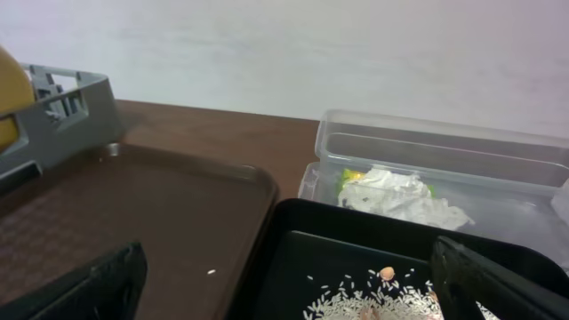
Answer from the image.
distance from pixel <272, 234> to the black tray at pixel <302, 232>? about 39 mm
Tell me: the black tray at pixel <302, 232> or the tub at pixel <427, 146>, which is nearer the camera? the black tray
Which one is less deep in the scene, pixel <272, 234> or pixel <307, 165>? pixel <272, 234>
dist pixel <100, 245> to the tub at pixel <427, 146>? about 407 mm
Depth to pixel <168, 99>, please. about 644 mm
